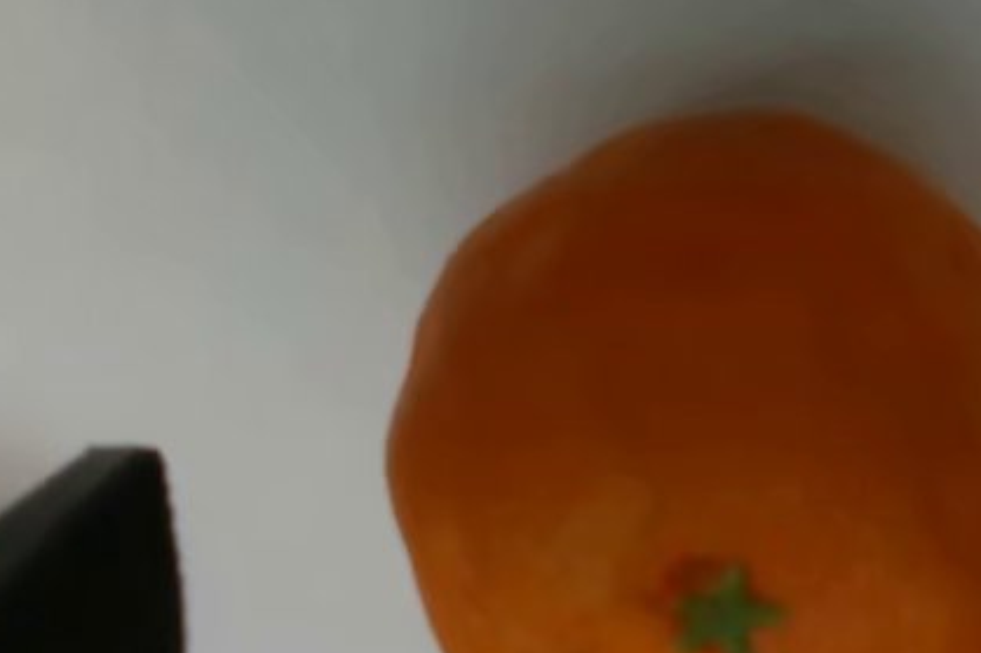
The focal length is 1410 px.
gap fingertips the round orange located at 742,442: 18 mm
